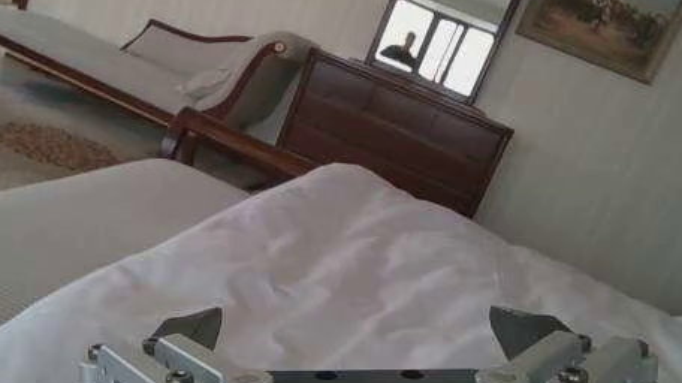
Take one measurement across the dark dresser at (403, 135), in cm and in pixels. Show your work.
True span ≈ 109.9 cm
Endpoints: (295, 96), (493, 169)
Apparent span = √((493 − 295)² + (169 − 96)²) = 211 px
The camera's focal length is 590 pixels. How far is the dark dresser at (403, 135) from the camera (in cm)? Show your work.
Distance = focal length × true span / apparent span = 590 × 109.9 / 211 = 307.3 cm
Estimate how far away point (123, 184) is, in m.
1.377
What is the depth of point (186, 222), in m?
1.309
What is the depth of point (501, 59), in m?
3.352
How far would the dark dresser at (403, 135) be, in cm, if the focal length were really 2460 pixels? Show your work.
Distance = focal length × true span / apparent span = 2460 × 109.9 / 211 = 1281.3 cm
